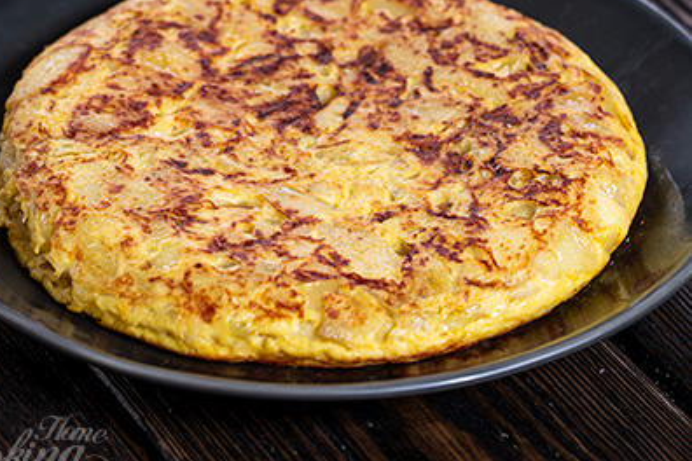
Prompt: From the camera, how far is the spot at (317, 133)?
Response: 686 mm.

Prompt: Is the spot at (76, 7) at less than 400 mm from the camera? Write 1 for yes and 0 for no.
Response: 0

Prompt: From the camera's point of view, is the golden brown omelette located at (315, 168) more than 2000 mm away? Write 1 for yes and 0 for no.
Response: 0

